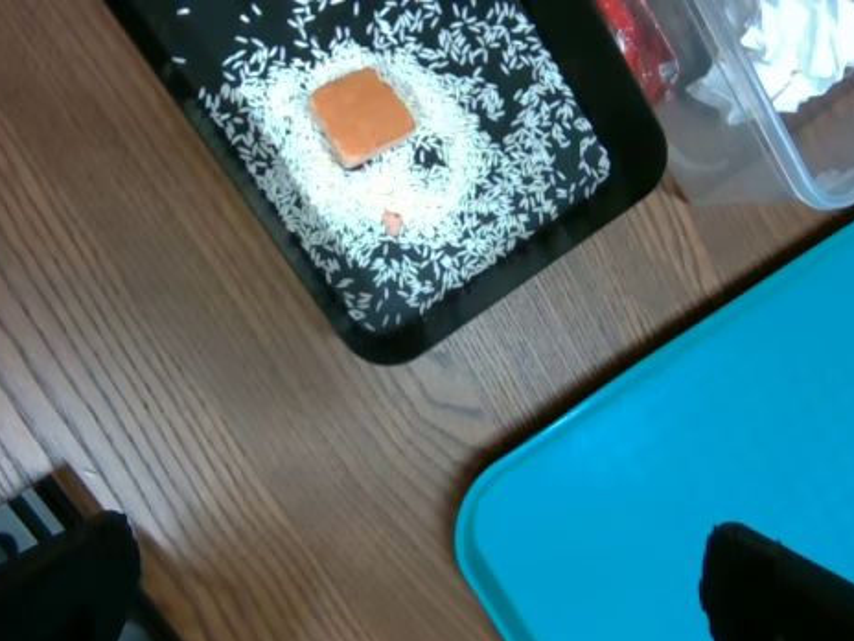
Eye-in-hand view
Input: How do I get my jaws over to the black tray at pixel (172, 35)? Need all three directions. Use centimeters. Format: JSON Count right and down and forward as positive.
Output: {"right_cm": -11.9, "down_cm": -7.5, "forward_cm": 24.6}
